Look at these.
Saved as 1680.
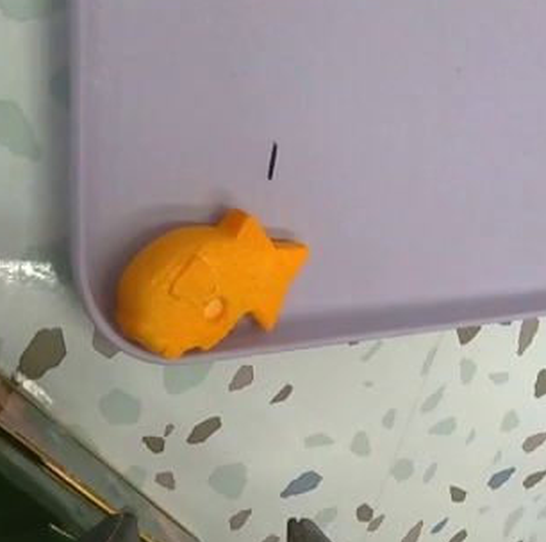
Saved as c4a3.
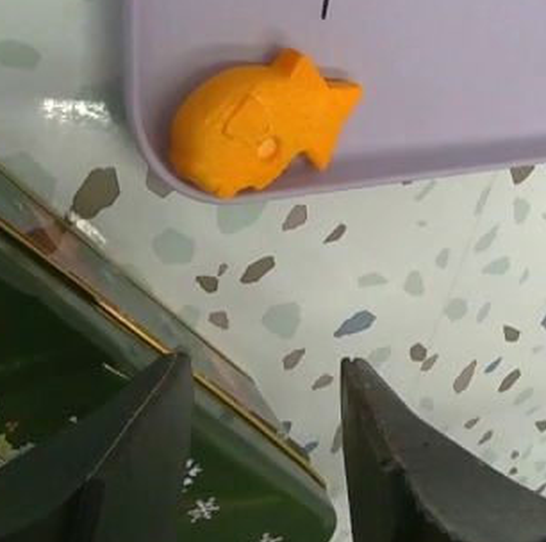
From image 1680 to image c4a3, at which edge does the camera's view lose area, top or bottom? top
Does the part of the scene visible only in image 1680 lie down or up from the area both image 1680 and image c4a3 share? up
